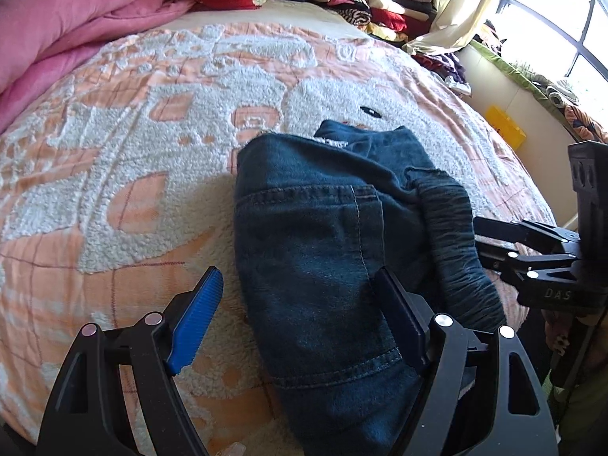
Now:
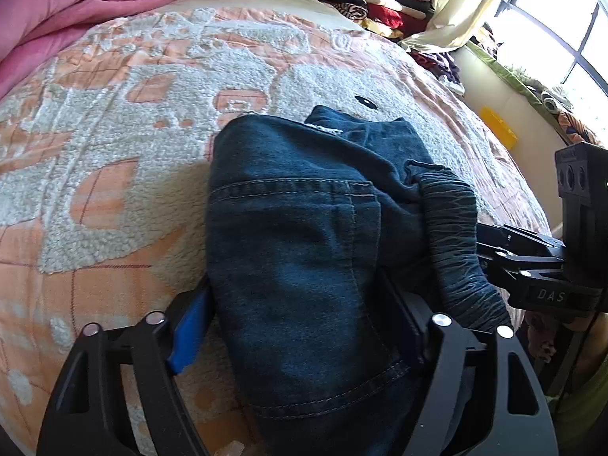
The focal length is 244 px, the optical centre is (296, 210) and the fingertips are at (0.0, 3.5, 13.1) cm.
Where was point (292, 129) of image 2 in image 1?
[304, 145]
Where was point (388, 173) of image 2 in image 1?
[389, 180]
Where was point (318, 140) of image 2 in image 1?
[327, 153]
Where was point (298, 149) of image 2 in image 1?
[310, 162]
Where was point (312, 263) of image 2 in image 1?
[325, 255]
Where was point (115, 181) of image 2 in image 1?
[148, 192]
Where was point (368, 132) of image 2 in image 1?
[371, 142]
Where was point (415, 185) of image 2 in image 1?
[413, 190]
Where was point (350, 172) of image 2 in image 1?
[355, 179]
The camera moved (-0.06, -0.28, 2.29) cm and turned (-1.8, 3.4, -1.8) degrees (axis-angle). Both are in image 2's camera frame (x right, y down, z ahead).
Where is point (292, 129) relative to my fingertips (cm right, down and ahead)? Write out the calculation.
Same point in image 1: (304, 145)
Lens distortion: small
Corrected for the turn = (304, 145) rotated by (1.8, -3.4, 1.8) degrees = (292, 137)
Disparity in y = 137 − 129 = 8 px, too small to triangulate
Depth by eye ≈ 11.5 cm
Right of the camera ≈ -0.2 cm
Down from the camera ≈ -4.0 cm
Offset = (right, down, depth) − fingertips = (-0.2, -4.0, 11.5) − (0.0, 3.5, 13.1) = (-0.2, -7.5, -1.6) cm
Would the fingertips close on that exact spot? no
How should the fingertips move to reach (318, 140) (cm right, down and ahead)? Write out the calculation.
Same point in image 1: (327, 153)
Lens distortion: small
Corrected for the turn = (327, 153) rotated by (1.8, -3.4, 1.8) degrees = (314, 146)
Disparity in y = 146 − 140 = 6 px, too small to triangulate
Depth by eye ≈ 11.6 cm
Right of the camera = (x − centre x) × depth ÷ focal length = (318 − 296) × 11.6 ÷ 244 = 1.0 cm
Down from the camera = (y − centre y) × depth ÷ focal length = (140 − 210) × 11.6 ÷ 244 = -3.3 cm
Offset = (right, down, depth) − fingertips = (1.0, -3.3, 11.6) − (0.0, 3.5, 13.1) = (1.0, -6.8, -1.5) cm
Would the fingertips close on that exact spot? no
